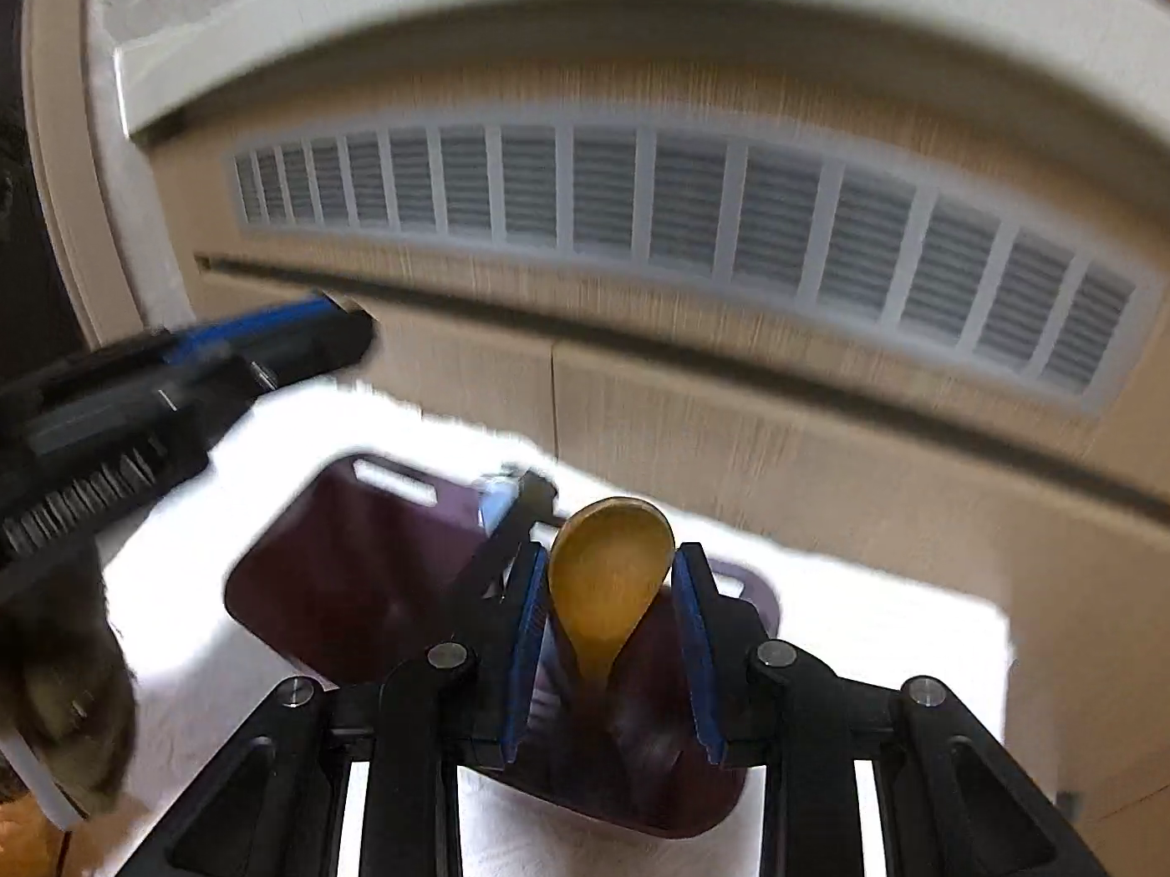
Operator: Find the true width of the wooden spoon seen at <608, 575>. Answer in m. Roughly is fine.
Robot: about 0.03 m
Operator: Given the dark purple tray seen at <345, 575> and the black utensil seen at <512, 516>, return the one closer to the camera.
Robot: the black utensil
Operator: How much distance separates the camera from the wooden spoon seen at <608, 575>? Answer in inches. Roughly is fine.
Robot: about 5 in
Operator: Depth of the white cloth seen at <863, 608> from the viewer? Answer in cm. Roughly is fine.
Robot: about 25 cm
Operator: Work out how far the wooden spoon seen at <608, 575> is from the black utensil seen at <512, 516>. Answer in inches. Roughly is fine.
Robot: about 2 in
